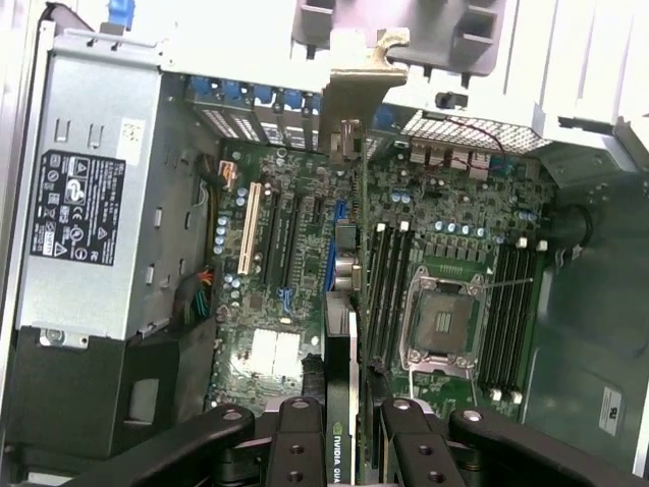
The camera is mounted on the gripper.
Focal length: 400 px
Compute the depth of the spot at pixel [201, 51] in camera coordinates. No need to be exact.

Approximately 234mm

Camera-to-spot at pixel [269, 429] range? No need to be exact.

Approximately 103mm

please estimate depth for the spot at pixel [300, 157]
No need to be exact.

Approximately 385mm

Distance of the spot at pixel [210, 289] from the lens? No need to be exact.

Approximately 360mm

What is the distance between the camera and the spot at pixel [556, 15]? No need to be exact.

Approximately 410mm

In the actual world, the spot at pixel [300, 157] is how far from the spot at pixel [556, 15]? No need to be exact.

Approximately 304mm

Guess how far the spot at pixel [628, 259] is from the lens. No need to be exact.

Approximately 282mm

